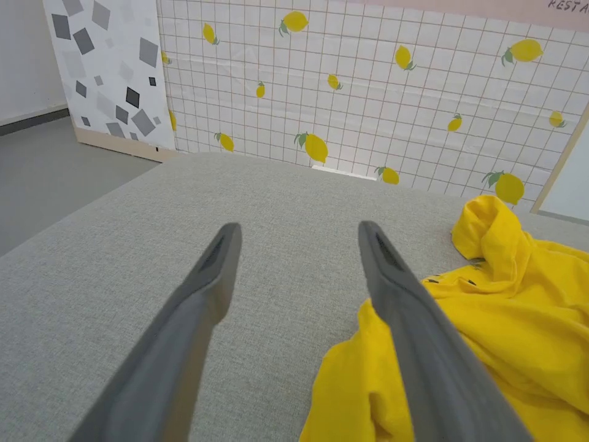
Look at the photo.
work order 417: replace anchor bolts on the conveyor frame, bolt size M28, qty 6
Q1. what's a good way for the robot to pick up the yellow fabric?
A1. pinch a raised fold and lift slowly so it doesn't drag or snag.

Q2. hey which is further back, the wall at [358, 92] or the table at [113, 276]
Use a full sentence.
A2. Between the wall at [358, 92] and the table at [113, 276], the object deeper in the scene is the wall.

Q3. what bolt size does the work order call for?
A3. it calls for M28 bolts.

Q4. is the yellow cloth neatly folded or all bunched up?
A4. it's bunched up in a loose, wrinkly heap.

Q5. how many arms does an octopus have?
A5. an octopus has eight arms.

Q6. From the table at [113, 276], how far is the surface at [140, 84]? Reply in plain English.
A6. Straight-line distance, the table at [113, 276] to the surface at [140, 84]: 1.030 meters.

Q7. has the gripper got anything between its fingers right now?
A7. no, there's nothing gripped between its fingers.

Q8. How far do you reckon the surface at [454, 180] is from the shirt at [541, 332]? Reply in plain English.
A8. Straight-line distance, the surface at [454, 180] to the shirt at [541, 332]: 0.811 meters.

